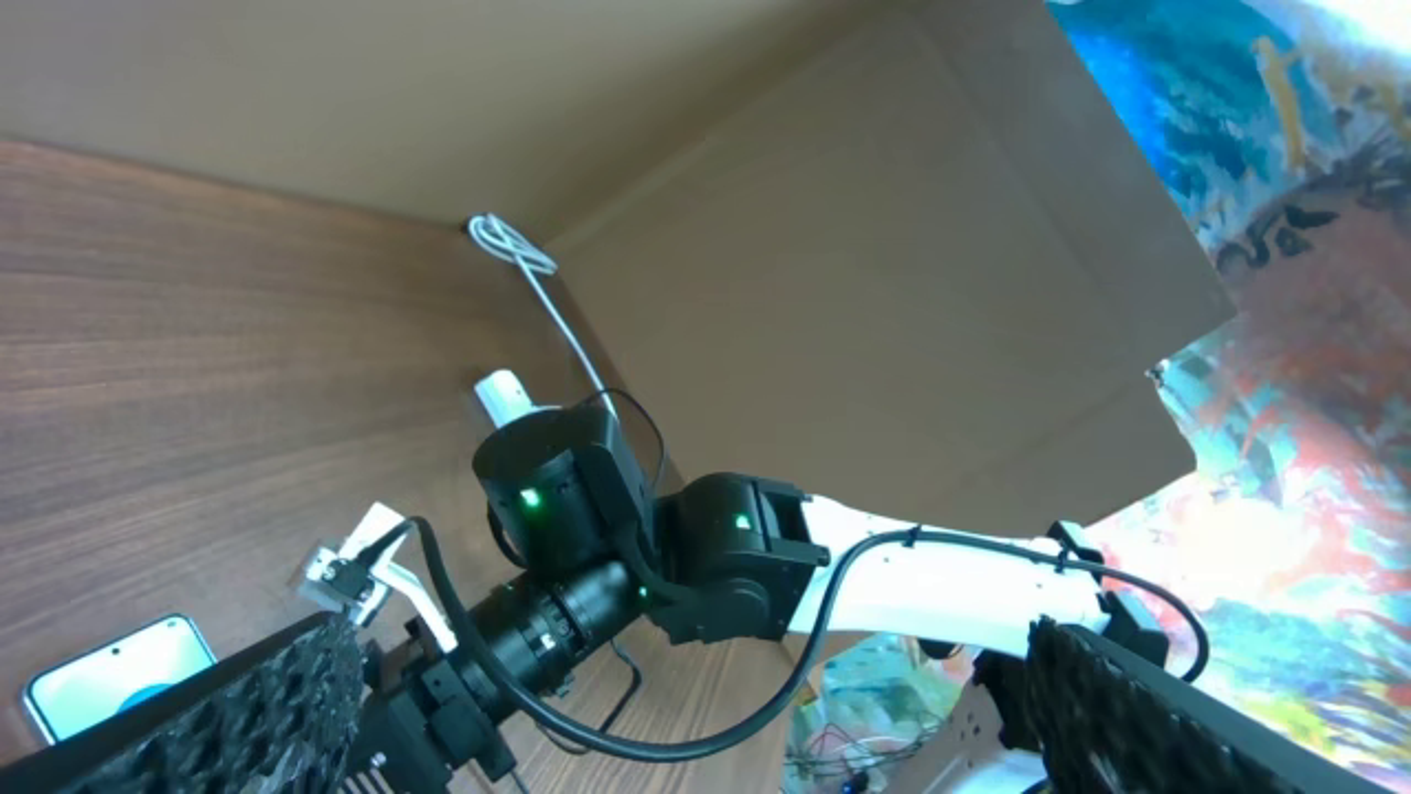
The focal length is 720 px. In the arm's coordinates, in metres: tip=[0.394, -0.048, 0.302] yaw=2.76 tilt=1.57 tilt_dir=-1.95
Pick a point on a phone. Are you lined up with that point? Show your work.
Phone: at (124, 671)
Going straight down, the gripper lands: below the image
Gap right in the image ≈ -0.010 m
Gap up in the image ≈ 0.159 m
Image right, in the arm's axes = (cos(yaw), sin(yaw)) = (cos(2.76), sin(2.76)) = (-0.928, 0.372)
Image up, in the arm's axes = (-sin(yaw), cos(yaw)) = (-0.372, -0.928)
Move = gap right × image right + gap up × image up = -0.010 × (-0.928, 0.372) + 0.159 × (-0.372, -0.928) = (-0.050, -0.151) m
Target = tip + move = (0.394, -0.048) + (-0.050, -0.151) = (0.344, -0.199) m
Length of the move = √((-0.050)² + (-0.151)²) = 0.159 m
Lined up (within 0.02 m)? 0.159 ≥ 0.02, so no
